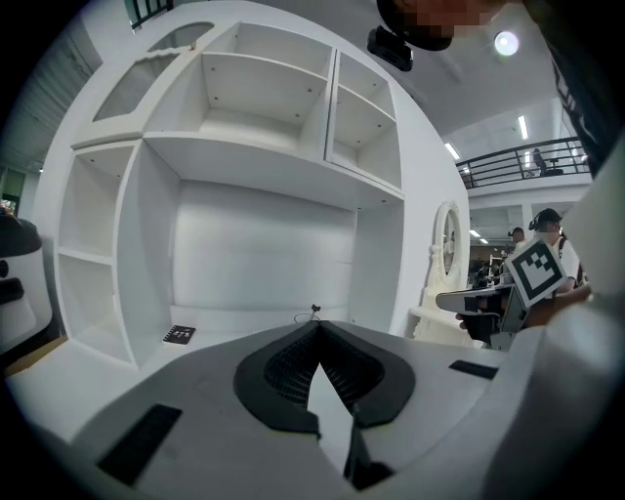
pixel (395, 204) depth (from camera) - 0.444 meters.
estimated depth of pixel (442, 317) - 0.644 meters.
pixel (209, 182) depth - 0.418 meters.
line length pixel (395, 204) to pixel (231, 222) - 0.550 meters.
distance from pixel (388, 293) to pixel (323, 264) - 0.265 meters.
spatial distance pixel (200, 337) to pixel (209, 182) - 0.511 meters.
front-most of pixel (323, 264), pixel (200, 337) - Pixel (200, 337).
